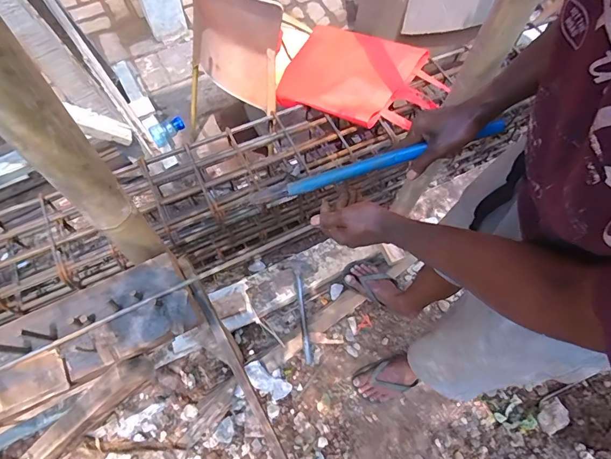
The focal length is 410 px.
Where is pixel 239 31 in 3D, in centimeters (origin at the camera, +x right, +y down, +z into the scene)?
(-16.7, -49.7, 101.8)

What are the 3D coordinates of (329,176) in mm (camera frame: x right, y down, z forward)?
(39, -84, 645)

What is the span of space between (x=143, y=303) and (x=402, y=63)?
95.9 cm

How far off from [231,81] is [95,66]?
35.0cm

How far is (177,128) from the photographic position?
1.252 meters

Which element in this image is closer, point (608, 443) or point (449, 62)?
point (608, 443)

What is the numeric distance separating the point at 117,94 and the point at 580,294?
1.138 meters

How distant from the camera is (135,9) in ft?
6.098

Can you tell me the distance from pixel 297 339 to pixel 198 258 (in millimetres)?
402

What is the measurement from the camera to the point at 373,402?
1.211m

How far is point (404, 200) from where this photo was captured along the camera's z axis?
1.217m

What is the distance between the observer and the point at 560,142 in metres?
0.334

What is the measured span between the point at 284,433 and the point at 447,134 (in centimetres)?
92.8

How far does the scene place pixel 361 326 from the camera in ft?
4.272

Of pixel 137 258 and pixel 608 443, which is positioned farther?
pixel 608 443

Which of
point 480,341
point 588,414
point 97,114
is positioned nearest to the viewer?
point 480,341

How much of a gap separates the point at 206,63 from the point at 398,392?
1.121 meters

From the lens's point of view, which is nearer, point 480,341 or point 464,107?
point 464,107

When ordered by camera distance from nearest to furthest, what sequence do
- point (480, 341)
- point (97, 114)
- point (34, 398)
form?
point (34, 398) → point (480, 341) → point (97, 114)

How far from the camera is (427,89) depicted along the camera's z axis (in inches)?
48.79

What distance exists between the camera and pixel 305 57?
1163 millimetres

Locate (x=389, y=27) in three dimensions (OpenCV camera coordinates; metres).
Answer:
(0.303, -0.731, 1.470)

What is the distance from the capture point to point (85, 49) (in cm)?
100.4
